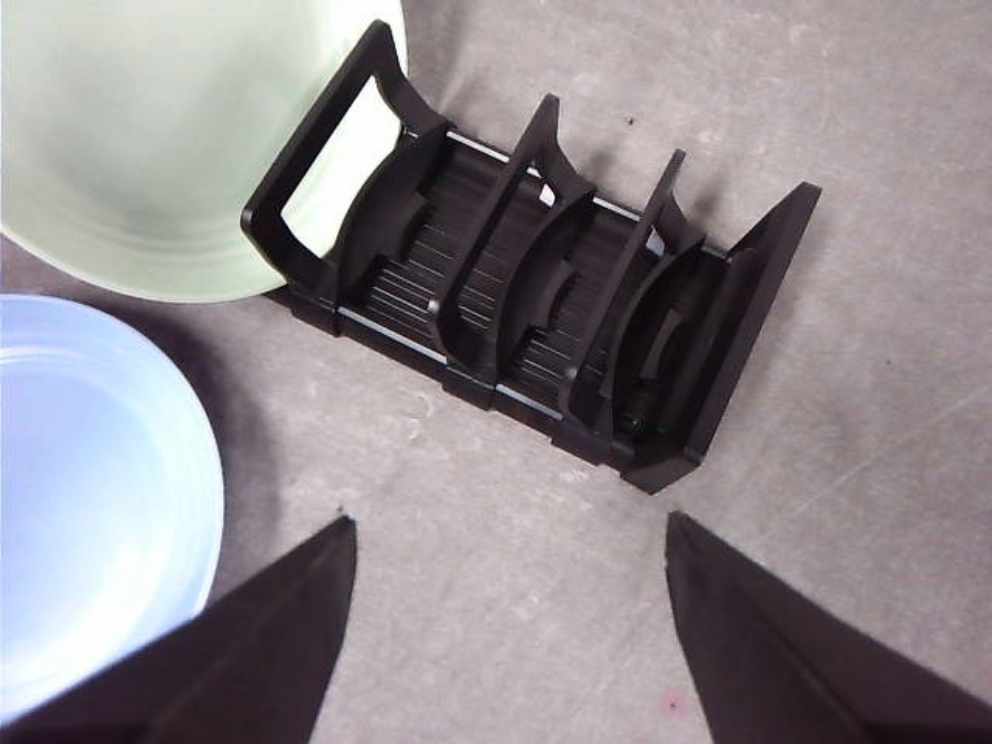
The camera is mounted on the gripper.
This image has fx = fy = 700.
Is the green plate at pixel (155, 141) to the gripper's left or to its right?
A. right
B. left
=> B. left
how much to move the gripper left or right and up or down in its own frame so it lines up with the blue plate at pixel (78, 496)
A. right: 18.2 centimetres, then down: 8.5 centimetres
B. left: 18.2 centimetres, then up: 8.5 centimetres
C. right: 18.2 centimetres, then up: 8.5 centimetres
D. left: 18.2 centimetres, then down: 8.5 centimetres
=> D. left: 18.2 centimetres, then down: 8.5 centimetres
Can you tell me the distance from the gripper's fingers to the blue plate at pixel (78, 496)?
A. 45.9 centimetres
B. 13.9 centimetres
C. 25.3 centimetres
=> C. 25.3 centimetres
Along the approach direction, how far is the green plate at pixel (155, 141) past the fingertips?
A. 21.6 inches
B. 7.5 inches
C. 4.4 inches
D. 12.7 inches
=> B. 7.5 inches
